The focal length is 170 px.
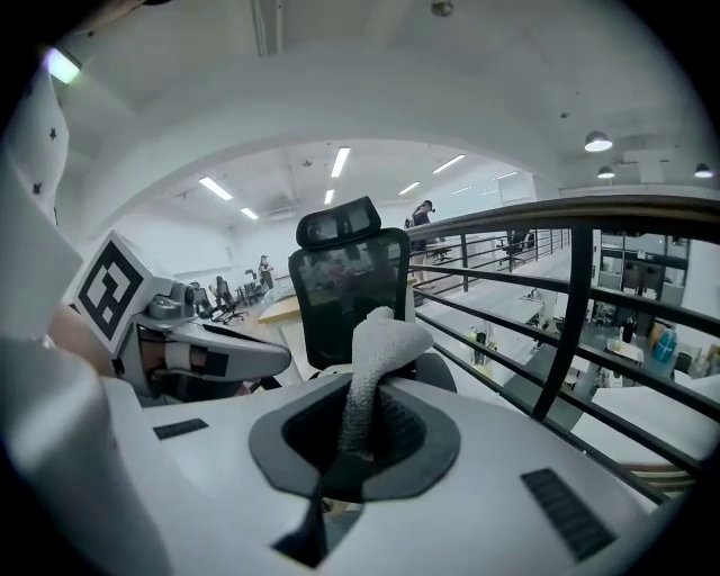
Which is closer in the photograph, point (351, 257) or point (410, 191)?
point (351, 257)

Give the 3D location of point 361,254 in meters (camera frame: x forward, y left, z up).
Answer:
(0.636, 0.003, 0.135)

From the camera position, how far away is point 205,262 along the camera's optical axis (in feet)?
11.722

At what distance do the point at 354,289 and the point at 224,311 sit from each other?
4138 millimetres

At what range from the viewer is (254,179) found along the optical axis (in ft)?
10.647

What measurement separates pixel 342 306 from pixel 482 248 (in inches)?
117.05

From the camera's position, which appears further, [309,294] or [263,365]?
[309,294]

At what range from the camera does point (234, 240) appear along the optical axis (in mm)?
4824

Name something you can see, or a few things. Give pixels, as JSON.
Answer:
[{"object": "cloth", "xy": [377, 350]}]

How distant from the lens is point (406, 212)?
5.084 meters

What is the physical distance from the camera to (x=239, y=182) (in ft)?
10.216

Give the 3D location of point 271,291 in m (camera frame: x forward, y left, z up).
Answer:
(1.038, 0.599, -0.012)

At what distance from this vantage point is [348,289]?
653 mm

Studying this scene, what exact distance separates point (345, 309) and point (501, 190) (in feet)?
18.210

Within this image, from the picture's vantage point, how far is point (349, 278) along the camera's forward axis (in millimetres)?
652

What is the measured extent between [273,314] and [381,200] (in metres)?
5.309

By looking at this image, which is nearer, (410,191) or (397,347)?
(397,347)

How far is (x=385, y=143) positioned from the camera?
2978 mm
